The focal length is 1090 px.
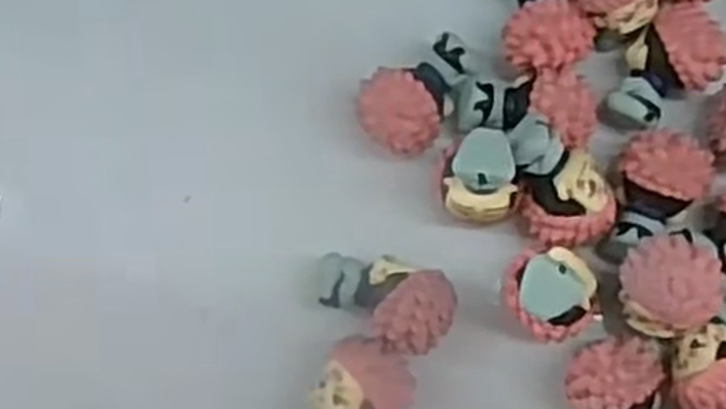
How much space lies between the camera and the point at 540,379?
0.783ft

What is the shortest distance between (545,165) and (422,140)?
2.9 centimetres

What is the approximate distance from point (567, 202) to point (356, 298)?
0.162ft

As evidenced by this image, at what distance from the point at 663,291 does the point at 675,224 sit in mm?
28

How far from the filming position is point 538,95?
0.763 ft

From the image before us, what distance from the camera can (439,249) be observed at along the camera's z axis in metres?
0.242

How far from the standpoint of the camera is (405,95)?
233 millimetres

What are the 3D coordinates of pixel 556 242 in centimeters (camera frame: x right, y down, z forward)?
(4.1, 0.8, 22.9)

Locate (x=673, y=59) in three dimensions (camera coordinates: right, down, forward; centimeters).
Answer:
(6.7, -3.1, 23.2)

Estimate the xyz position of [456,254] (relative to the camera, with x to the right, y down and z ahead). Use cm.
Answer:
(2.1, 1.1, 24.2)

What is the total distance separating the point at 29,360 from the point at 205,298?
0.042 meters

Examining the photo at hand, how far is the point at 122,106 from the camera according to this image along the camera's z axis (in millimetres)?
257

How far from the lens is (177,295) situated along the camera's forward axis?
0.246 meters

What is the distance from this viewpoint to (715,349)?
0.221m

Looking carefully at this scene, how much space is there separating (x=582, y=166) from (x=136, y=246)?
0.334 feet

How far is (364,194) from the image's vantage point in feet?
0.806

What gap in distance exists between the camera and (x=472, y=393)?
0.239 meters

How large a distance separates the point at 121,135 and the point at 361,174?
57mm
